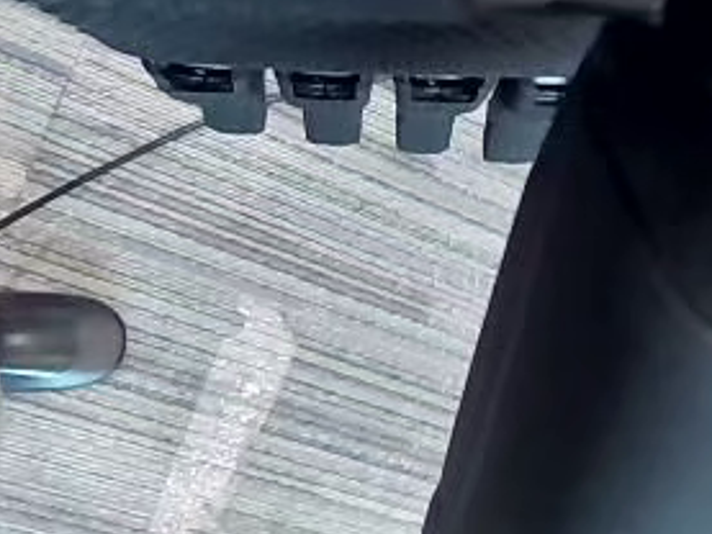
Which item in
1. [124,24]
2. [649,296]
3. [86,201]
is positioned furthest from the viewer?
[86,201]

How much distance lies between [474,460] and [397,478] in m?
0.584

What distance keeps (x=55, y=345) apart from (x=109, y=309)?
0.046 meters

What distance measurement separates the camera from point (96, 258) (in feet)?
1.872

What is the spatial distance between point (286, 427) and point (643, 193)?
1.906 feet

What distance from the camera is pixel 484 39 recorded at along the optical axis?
0.231 feet

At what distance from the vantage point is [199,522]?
59.9 cm

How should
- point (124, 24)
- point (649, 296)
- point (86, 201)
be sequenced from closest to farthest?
point (649, 296), point (124, 24), point (86, 201)

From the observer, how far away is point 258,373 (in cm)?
60.6

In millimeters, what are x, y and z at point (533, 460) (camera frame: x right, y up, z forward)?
(14, -16, 62)

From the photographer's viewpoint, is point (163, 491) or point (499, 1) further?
point (163, 491)

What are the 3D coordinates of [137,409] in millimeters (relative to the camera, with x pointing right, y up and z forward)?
(-162, -105, 584)

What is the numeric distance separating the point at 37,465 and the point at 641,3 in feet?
1.950

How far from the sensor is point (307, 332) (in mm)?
614

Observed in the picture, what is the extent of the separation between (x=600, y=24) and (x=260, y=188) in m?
0.551

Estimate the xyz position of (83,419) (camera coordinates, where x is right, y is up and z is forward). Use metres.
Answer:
(-0.198, -0.110, 0.575)

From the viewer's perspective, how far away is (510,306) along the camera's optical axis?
0.222 feet

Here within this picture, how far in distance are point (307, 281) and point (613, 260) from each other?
563mm

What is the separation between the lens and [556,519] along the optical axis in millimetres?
61

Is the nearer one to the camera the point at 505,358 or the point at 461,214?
the point at 505,358

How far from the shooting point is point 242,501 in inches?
23.87

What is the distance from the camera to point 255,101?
12.1 centimetres

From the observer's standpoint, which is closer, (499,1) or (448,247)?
(499,1)
